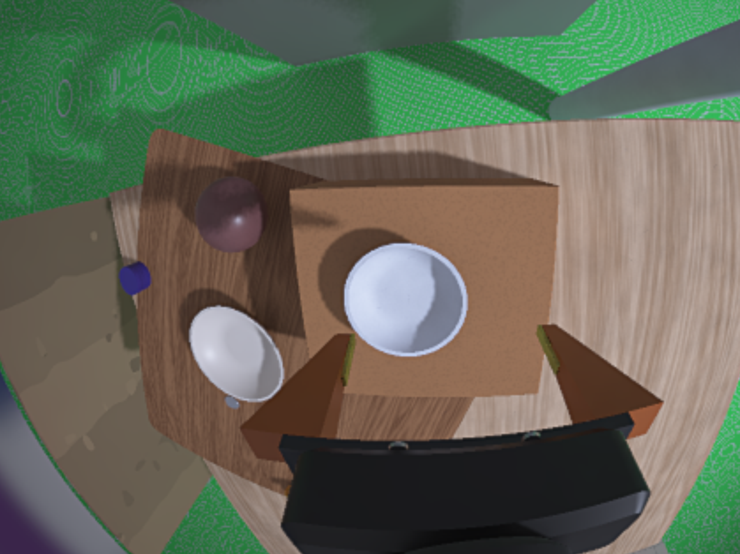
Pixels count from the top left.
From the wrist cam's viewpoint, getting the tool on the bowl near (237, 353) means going down.
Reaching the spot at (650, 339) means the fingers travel 241 mm right, 136 mm down and 136 mm forward.
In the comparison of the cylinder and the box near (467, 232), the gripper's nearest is the box.
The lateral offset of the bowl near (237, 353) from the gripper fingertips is 211 mm left.
